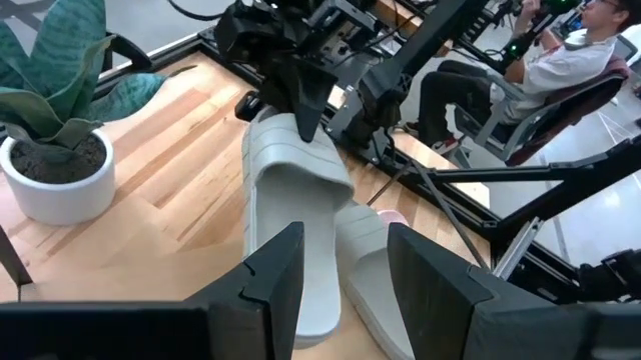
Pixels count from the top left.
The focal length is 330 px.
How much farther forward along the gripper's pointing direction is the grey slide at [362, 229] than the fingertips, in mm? approx. 273 mm
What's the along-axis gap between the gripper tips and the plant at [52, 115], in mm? approx. 164 mm
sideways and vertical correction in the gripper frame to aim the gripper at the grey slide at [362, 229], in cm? right: 3.9 cm; down: 14.3 cm
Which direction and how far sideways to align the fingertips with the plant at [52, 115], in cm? left: 22.8 cm
